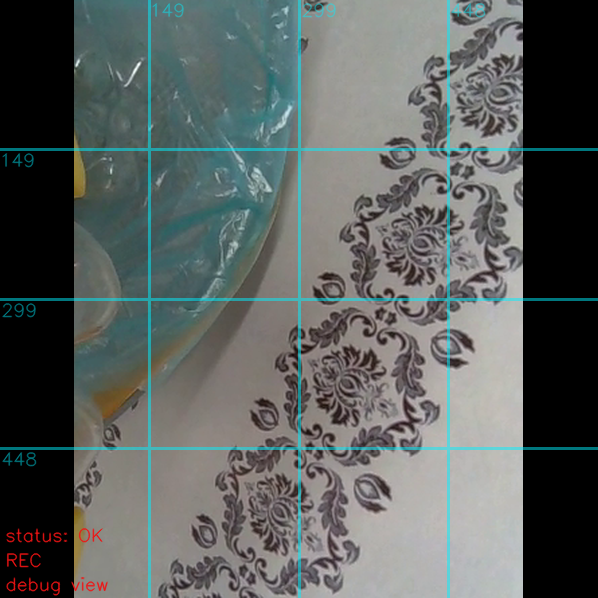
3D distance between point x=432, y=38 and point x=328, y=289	10.7 cm
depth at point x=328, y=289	21.9 cm
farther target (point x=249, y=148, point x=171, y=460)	Point x=171, y=460
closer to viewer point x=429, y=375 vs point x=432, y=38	Point x=429, y=375
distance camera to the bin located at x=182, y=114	19.6 cm
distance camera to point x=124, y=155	20.6 cm
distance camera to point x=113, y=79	20.3 cm
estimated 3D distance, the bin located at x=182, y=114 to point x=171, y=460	15.1 cm
